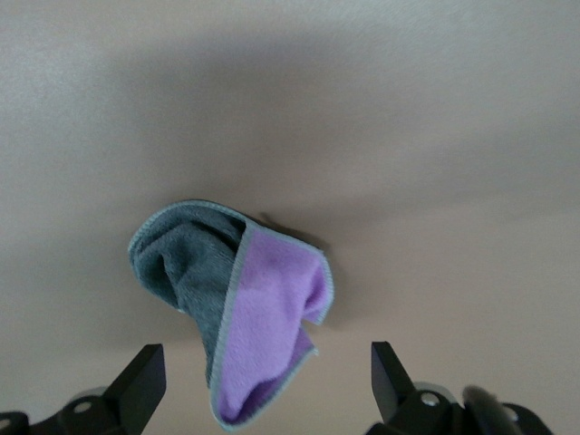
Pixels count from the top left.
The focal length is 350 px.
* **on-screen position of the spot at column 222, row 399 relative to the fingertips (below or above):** below
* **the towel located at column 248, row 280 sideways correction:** left 19 millimetres
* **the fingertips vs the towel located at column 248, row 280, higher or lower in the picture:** lower
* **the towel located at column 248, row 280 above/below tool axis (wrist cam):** up 7 millimetres
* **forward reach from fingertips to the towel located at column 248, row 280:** 85 millimetres
